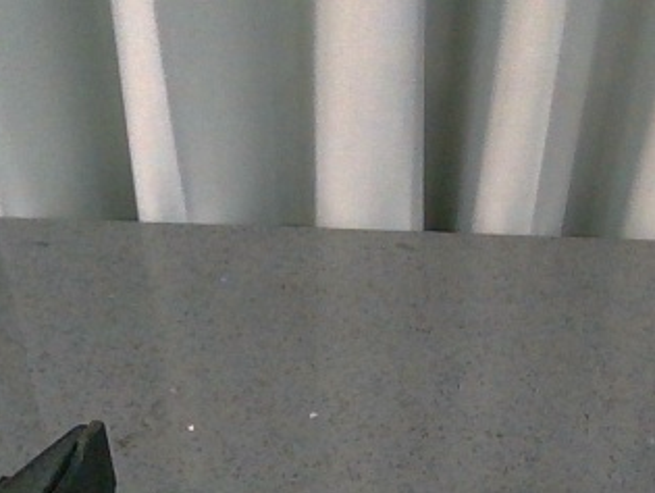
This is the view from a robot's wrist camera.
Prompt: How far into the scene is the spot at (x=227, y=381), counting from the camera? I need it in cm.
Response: 51.1 centimeters

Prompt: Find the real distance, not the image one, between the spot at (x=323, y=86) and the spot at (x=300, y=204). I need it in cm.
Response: 12.0 centimeters

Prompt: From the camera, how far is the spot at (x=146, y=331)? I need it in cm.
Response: 55.8 centimeters

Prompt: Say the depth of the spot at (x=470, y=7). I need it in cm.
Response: 61.3 centimeters

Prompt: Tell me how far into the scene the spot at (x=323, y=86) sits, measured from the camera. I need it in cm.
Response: 62.2 centimeters

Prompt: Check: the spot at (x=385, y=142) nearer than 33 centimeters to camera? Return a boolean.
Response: False

